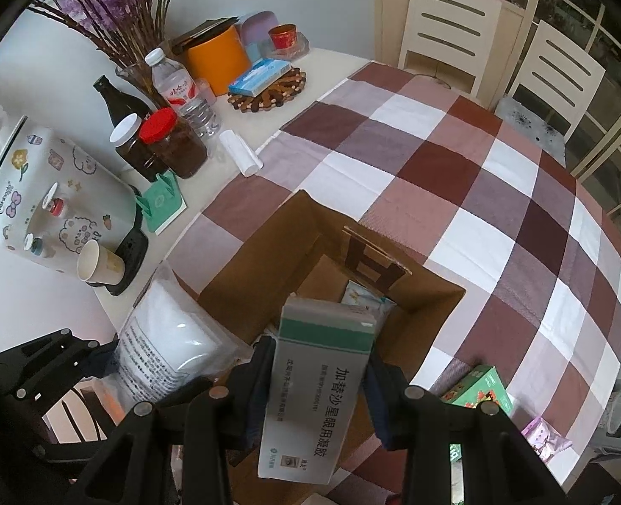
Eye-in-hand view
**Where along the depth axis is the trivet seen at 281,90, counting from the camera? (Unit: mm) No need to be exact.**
Somewhere near 455 millimetres.

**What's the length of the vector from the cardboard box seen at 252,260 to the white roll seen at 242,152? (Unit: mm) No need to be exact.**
Straight line: 281 millimetres.

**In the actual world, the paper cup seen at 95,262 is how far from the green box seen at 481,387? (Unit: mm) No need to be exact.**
They're about 571 millimetres apart.

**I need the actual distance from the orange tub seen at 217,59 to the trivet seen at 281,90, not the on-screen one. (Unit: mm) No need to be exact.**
The distance is about 170 millimetres.

